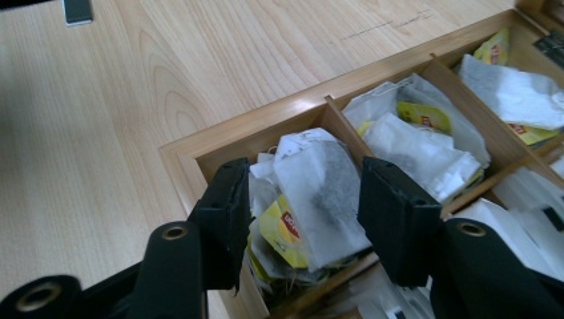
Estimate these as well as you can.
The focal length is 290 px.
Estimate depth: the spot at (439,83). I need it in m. Roughly 0.154 m.
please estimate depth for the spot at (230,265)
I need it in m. 0.072 m from the camera.
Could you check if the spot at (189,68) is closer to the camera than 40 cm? yes
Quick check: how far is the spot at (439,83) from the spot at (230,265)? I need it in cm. Straight line: 14.4 cm.
